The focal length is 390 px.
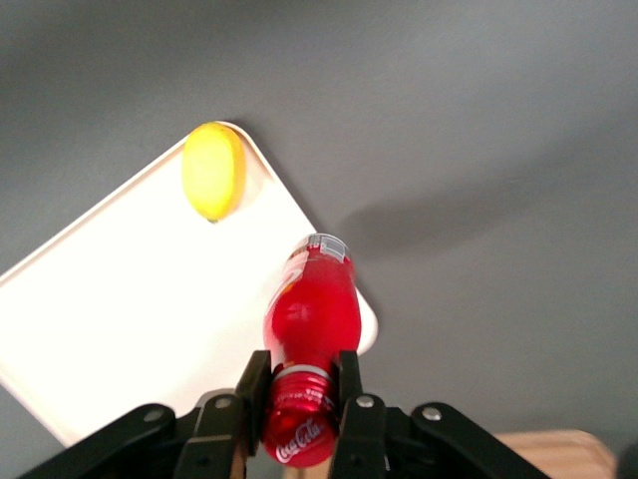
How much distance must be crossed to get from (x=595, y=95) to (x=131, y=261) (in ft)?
1.42

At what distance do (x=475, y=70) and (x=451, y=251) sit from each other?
0.514 feet

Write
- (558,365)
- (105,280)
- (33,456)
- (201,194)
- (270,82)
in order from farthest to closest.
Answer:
(33,456) > (558,365) > (105,280) > (270,82) > (201,194)

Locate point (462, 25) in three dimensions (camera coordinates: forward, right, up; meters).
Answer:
(0.306, 0.111, 0.173)

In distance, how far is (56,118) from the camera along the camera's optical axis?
32.6 cm

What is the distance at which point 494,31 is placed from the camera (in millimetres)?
307

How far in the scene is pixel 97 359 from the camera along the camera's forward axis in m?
0.38

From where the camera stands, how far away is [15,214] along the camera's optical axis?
34.6cm

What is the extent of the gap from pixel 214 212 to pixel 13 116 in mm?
199

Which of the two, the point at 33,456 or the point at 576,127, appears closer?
the point at 576,127

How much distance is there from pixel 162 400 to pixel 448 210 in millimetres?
344

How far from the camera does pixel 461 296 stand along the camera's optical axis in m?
0.37

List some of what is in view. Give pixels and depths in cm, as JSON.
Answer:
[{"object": "coke bottle", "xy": [310, 321], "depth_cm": 16.4}]

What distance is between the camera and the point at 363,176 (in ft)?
1.11

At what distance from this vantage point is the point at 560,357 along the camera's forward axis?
1.263 feet

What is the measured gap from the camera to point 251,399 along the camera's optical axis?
0.391 feet

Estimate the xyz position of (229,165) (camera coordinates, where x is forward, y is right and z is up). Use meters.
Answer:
(0.287, -0.070, 0.056)

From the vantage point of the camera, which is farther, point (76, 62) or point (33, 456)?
point (33, 456)
